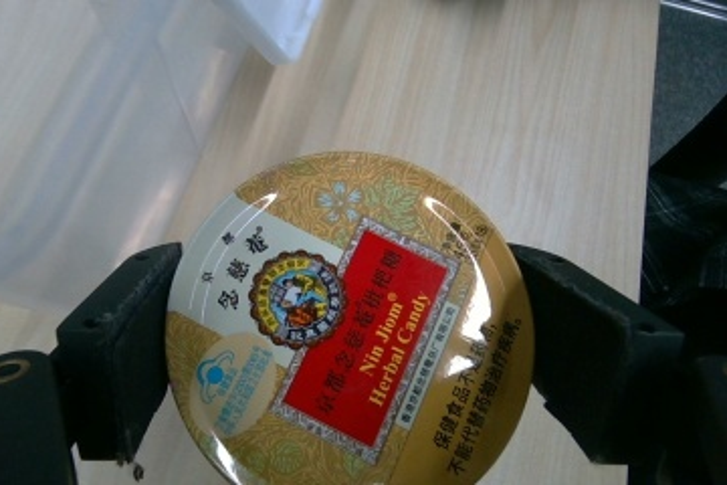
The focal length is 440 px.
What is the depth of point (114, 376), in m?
0.066
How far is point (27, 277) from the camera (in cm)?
20.0
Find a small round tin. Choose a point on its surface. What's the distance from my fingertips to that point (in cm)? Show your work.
Where the fingertips would meet: pixel (340, 271), depth ≈ 11.4 cm
Small round tin: pixel (352, 338), depth ≈ 7.9 cm
Forward = object depth - fingertip depth = 7.9 - 11.4 = -3.5 cm
Right of the fingertips ≈ -0.1 cm
Down from the fingertips ≈ 1.0 cm
Straight-line distance = √(forward² + right² + down²) = √((-3.5)² + (-0.1)² + 1.0²) = 3.6 cm
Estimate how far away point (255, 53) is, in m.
0.240
